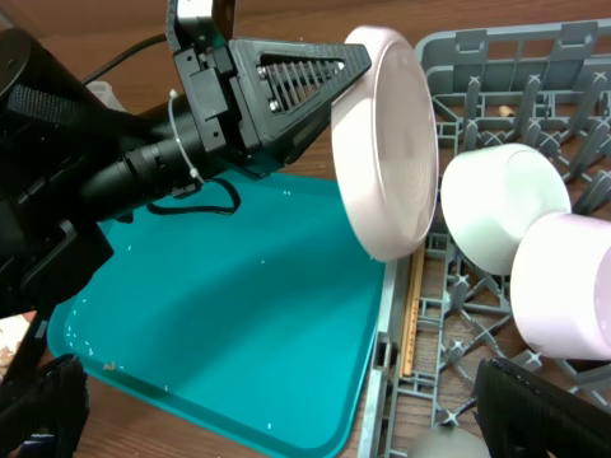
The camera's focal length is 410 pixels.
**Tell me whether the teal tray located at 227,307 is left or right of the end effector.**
left

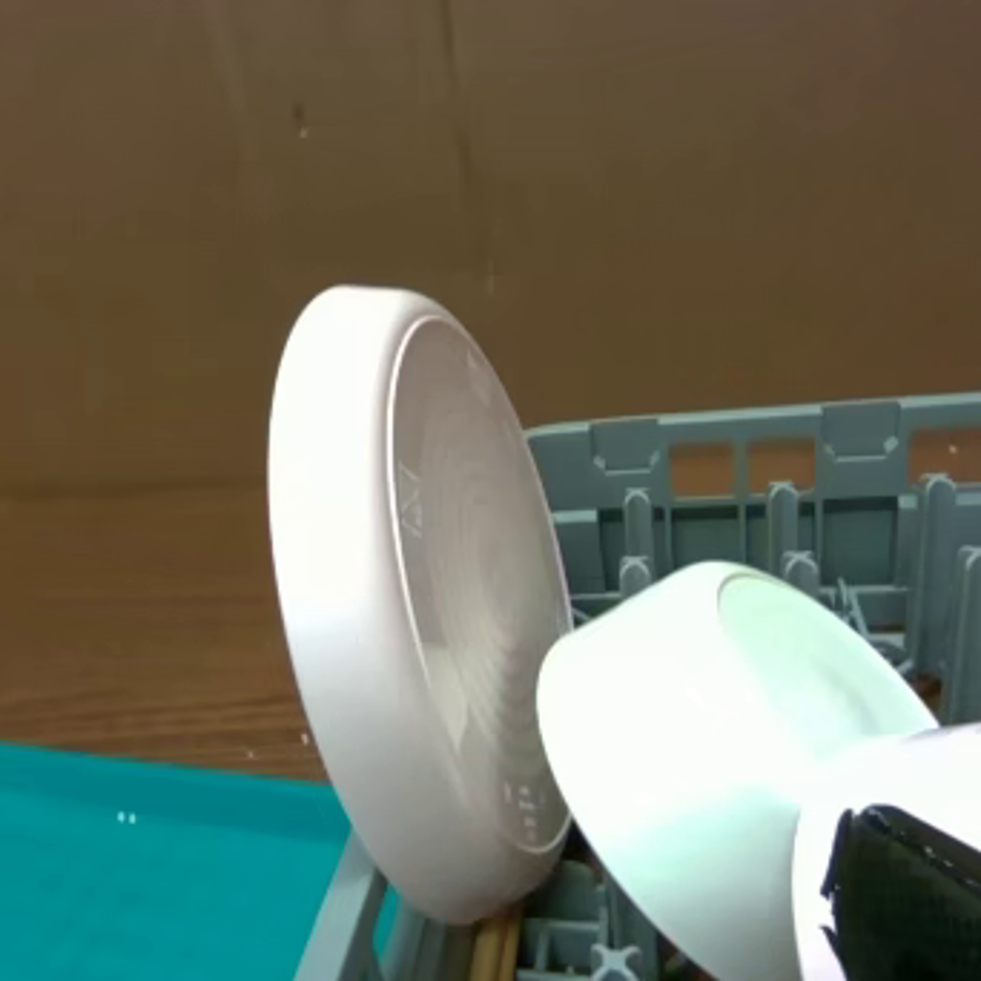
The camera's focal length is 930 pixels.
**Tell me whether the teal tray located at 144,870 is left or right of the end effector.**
left

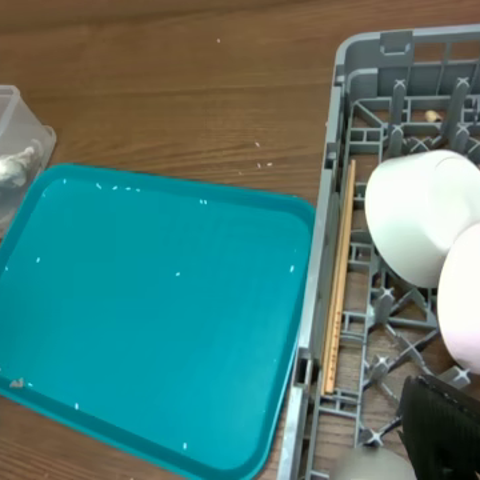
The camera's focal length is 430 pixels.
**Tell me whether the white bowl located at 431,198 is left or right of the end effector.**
right

